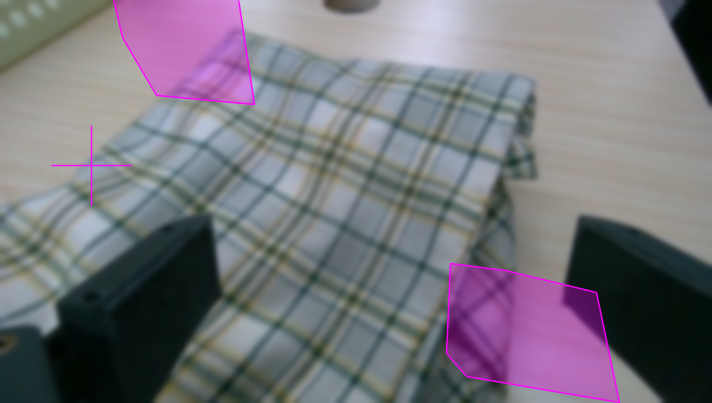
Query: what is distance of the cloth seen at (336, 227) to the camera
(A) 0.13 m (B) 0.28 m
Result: (A)
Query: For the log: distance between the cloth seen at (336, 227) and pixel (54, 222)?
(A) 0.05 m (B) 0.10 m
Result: (B)
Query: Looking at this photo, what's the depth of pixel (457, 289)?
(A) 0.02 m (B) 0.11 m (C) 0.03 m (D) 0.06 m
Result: (B)
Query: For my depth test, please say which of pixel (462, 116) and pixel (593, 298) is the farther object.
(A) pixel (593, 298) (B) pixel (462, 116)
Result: (B)
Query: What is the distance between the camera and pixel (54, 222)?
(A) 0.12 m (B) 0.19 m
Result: (A)
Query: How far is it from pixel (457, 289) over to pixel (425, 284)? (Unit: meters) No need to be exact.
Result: 0.01 m
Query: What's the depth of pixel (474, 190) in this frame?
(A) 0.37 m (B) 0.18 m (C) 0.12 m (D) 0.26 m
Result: (C)
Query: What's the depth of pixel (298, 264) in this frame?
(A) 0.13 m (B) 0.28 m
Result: (A)
